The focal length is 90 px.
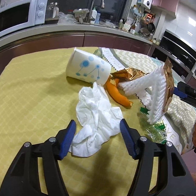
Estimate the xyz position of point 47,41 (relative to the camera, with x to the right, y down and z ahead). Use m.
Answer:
(-0.300, -0.334, 0.414)

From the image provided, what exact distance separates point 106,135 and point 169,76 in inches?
5.77

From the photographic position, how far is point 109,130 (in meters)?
0.12

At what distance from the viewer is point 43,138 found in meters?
0.10

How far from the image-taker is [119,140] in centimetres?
12.1

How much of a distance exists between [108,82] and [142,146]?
14.1 cm

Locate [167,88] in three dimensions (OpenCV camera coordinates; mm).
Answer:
(112, -15, 121)

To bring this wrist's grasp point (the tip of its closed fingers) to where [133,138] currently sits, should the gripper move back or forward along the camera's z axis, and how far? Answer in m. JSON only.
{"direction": "back", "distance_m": 0.054}

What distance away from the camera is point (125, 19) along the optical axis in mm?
1241

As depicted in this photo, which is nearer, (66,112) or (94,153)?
(94,153)

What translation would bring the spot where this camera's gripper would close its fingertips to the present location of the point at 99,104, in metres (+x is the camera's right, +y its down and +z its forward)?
(0.002, -0.025, 0.007)

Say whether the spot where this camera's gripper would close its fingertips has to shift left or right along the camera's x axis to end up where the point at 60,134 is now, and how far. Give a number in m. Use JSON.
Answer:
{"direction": "left", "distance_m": 0.038}

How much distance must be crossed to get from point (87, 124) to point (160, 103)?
0.11 m

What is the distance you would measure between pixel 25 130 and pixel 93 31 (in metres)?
0.72

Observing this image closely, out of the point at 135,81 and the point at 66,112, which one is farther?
the point at 135,81

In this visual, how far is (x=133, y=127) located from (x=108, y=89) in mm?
86

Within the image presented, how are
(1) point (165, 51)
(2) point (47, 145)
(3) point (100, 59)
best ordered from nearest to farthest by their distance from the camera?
1. (2) point (47, 145)
2. (3) point (100, 59)
3. (1) point (165, 51)

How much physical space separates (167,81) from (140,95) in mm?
86

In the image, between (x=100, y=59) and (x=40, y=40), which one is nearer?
(x=100, y=59)

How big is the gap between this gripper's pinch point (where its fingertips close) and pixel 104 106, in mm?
25

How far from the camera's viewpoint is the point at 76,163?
0.09 meters

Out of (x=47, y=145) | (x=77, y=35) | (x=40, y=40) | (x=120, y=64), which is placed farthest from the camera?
(x=77, y=35)

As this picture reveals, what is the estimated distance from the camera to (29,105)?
0.12 metres

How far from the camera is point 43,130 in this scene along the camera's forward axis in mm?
106

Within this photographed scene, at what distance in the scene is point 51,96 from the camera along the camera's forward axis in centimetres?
14.7

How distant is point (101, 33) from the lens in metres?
0.62

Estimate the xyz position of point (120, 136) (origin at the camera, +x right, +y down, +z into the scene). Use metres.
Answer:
(0.033, 0.056, 0.126)
